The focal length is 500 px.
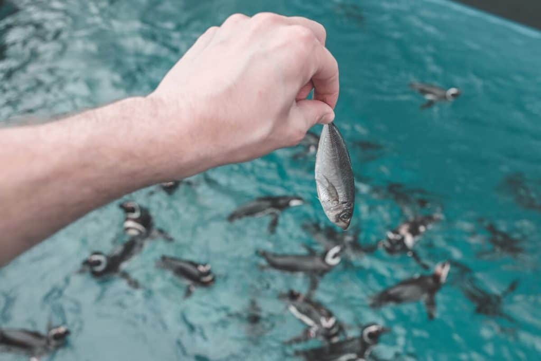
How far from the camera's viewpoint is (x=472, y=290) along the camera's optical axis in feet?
17.7

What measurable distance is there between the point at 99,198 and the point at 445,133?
6.39m

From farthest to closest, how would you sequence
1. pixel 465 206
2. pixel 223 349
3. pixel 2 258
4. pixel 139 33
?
pixel 139 33, pixel 465 206, pixel 223 349, pixel 2 258

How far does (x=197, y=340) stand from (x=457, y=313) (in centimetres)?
272

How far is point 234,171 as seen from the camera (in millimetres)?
6691

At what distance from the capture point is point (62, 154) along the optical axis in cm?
166

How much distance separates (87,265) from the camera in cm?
538

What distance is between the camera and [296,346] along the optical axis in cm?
487

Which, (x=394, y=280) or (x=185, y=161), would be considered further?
(x=394, y=280)

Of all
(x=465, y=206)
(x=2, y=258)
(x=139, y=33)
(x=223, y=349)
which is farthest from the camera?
(x=139, y=33)

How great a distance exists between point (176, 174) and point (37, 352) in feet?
12.1

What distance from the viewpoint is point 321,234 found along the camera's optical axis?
5840mm

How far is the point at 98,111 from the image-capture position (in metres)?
1.84

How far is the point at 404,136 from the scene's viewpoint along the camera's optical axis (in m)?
7.20

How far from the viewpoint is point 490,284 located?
550 centimetres

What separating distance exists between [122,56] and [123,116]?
22.8ft

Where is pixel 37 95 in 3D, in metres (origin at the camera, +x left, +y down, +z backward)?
(3.41, -1.24, -7.30)

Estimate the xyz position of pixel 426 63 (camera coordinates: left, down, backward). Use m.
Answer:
(-2.62, -1.98, -8.41)

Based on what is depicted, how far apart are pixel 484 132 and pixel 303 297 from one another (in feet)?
13.3

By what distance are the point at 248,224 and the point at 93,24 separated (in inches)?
205

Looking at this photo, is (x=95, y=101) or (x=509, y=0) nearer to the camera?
(x=95, y=101)

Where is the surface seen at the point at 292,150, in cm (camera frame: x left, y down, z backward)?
(-30, -41, -691)

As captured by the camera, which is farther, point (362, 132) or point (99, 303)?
point (362, 132)
